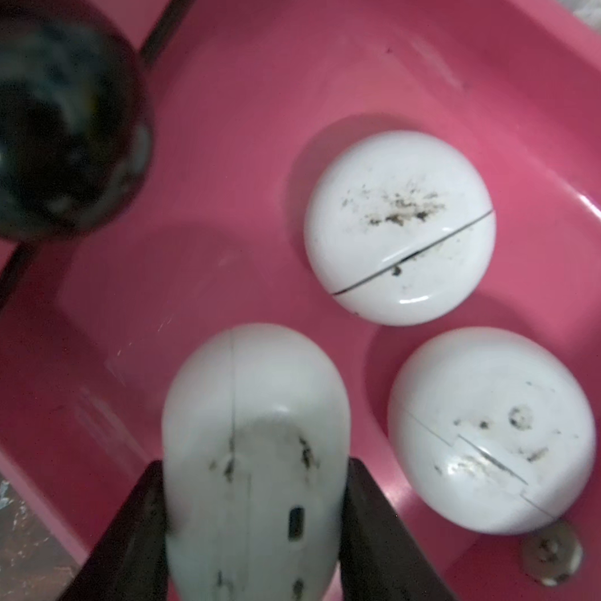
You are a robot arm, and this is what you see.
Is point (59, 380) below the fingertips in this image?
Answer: No.
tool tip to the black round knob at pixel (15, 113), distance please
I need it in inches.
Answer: The fingertips are 3.5 in from the black round knob at pixel (15, 113).
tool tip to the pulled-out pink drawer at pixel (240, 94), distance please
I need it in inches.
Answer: The fingertips are 4.2 in from the pulled-out pink drawer at pixel (240, 94).
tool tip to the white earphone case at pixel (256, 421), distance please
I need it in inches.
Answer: The fingertips are 1.3 in from the white earphone case at pixel (256, 421).
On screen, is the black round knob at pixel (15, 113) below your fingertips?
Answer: No.
